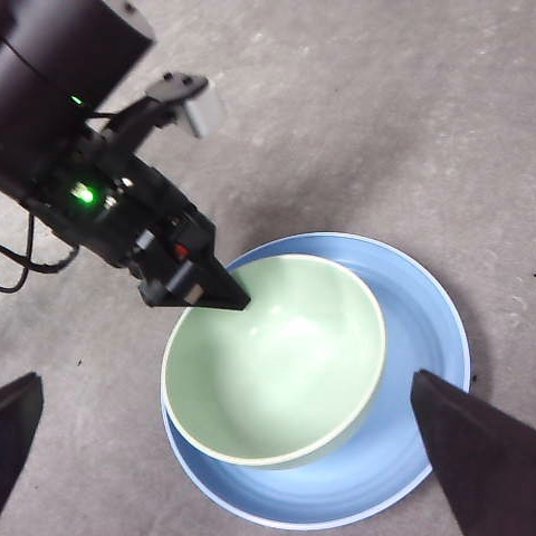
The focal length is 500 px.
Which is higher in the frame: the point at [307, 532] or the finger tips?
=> the finger tips
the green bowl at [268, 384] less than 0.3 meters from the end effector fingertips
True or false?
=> true
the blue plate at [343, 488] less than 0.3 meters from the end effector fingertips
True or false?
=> true
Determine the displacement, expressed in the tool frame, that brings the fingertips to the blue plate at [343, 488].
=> 0.067 meters right, 0.153 meters down and 0.121 meters forward
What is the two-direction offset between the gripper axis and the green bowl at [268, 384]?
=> 0.027 meters right and 0.121 meters down
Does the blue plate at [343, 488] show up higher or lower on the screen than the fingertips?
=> lower
